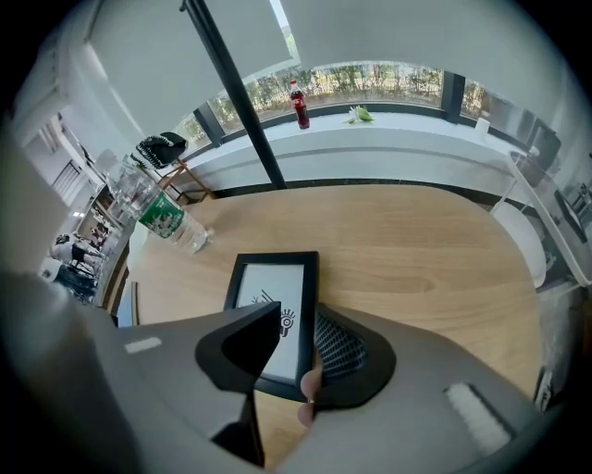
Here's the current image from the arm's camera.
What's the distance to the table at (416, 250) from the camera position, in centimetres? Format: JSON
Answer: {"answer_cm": 12.9}
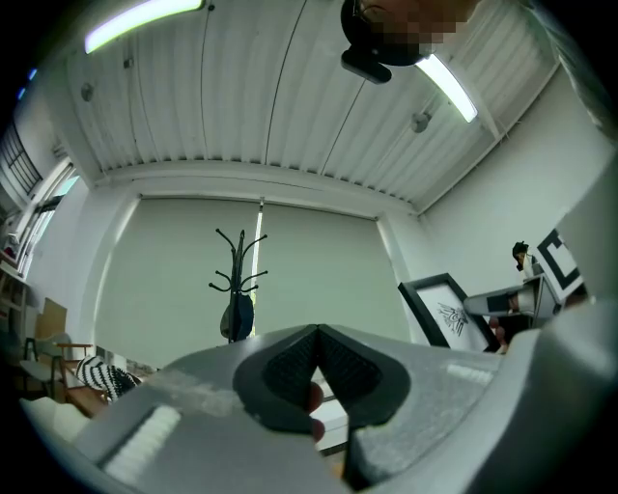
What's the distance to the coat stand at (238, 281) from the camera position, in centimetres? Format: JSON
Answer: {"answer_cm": 72.8}
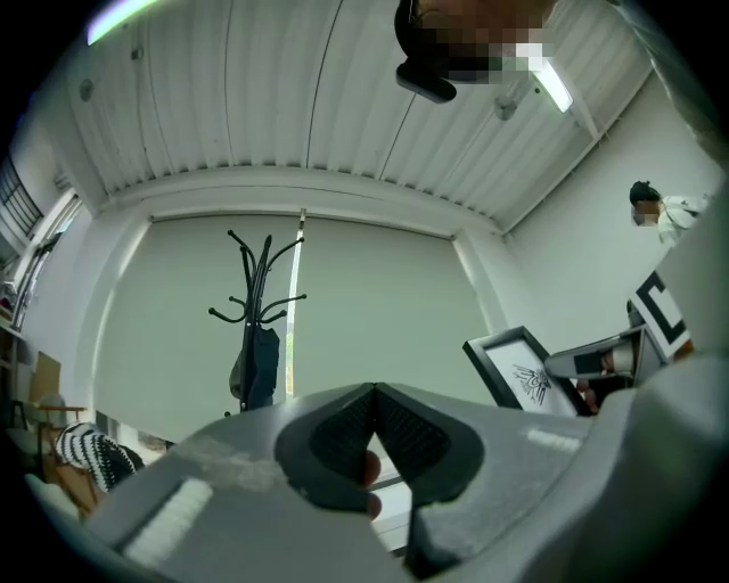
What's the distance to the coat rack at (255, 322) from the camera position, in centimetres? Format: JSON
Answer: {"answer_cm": 49.3}
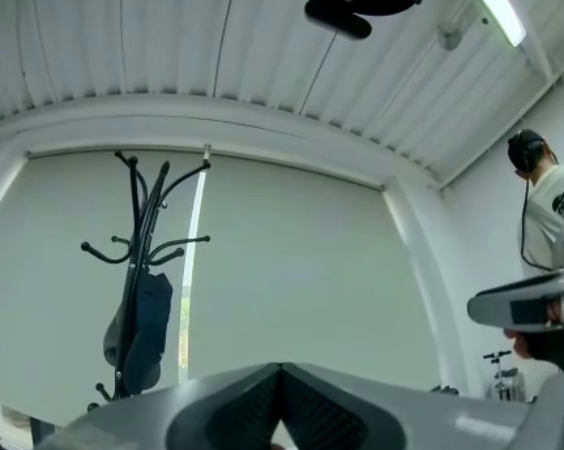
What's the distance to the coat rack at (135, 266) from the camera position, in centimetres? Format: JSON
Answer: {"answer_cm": 38.9}
